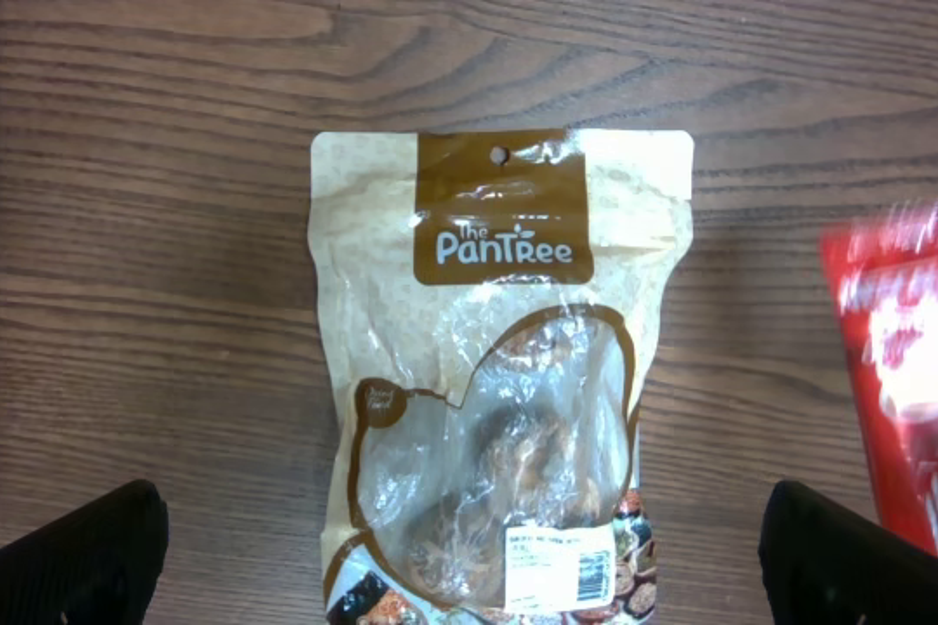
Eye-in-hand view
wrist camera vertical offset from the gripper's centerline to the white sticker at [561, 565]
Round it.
13cm down
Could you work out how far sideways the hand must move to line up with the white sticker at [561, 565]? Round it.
5cm to the right
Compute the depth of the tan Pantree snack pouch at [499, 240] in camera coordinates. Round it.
Approx. 22cm
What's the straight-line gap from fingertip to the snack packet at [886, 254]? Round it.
Approx. 16cm
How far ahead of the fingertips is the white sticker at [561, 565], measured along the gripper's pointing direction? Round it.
Approx. 9cm
